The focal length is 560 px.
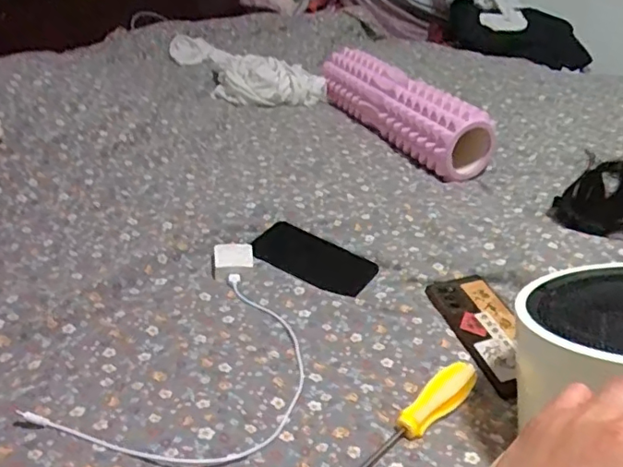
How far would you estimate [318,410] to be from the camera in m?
0.492

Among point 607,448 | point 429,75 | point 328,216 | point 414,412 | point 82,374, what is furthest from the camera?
point 429,75

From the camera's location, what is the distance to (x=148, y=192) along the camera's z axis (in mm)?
834

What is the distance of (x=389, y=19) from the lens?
8.397 feet

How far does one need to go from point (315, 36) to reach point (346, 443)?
133.2 centimetres

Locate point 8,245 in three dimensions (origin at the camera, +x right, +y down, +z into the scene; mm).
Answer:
(-382, 15, 724)

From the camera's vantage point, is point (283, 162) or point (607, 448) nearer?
point (607, 448)

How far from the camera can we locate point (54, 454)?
1.440ft

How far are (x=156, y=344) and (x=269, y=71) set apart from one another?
73.8cm

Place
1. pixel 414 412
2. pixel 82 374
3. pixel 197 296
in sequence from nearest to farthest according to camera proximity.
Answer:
pixel 414 412
pixel 82 374
pixel 197 296

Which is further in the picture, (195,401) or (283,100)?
(283,100)

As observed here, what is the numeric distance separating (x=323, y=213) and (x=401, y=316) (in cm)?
23.2

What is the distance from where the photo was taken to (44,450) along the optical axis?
17.35 inches

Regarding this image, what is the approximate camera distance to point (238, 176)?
0.876m

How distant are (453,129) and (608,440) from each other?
0.687 meters

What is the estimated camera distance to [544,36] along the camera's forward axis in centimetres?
201.5

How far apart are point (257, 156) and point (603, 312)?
62.7 cm

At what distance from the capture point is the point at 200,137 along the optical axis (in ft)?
3.226

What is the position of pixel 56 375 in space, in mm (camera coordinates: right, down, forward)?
(-235, 131, 528)

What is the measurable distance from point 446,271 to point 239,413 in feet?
0.999

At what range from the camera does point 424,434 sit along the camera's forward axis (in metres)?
0.473

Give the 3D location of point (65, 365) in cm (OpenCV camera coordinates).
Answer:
(-23.2, 12.4, 53.8)
